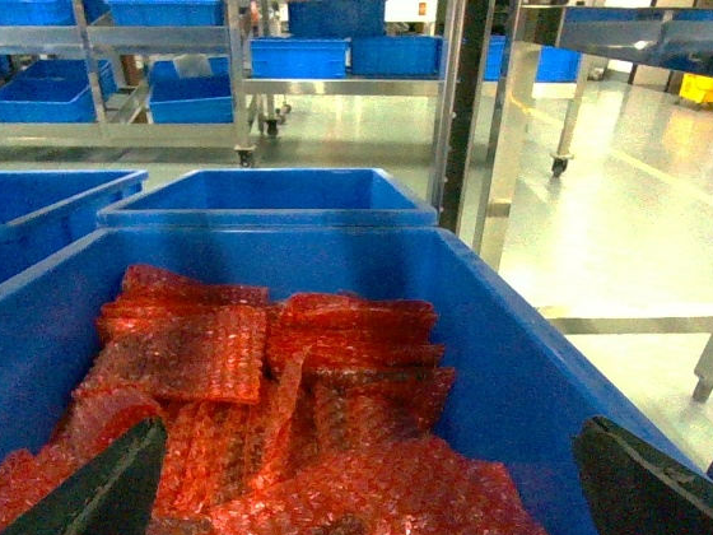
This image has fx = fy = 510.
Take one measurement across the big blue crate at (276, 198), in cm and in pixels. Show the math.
Real size ~ 34.2 cm
Endpoints: (131, 198), (418, 198)
Size in the image = 418 - 131 = 287 px
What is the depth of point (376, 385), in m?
0.412
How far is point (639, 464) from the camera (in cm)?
8.5
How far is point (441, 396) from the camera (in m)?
0.415
